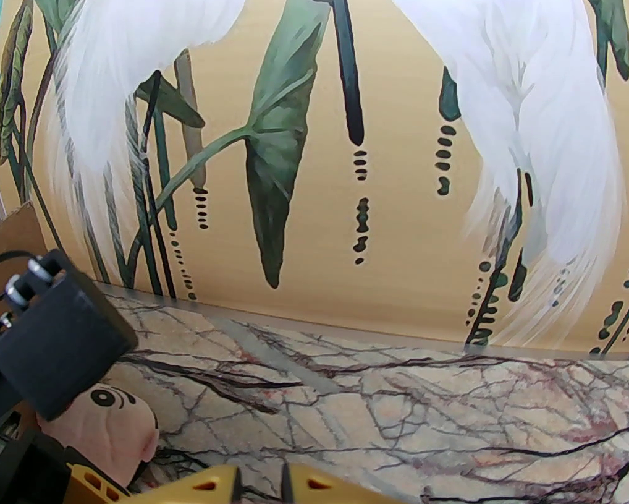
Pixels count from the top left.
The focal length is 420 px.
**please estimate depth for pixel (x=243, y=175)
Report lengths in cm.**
44.9 cm

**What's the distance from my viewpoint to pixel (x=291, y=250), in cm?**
48.5 cm

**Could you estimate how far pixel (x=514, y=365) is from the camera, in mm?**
440 mm

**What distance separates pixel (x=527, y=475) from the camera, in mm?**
312 mm

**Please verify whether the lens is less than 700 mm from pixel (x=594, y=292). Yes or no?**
Yes

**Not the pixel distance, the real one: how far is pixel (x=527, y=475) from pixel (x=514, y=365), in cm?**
15.3 cm

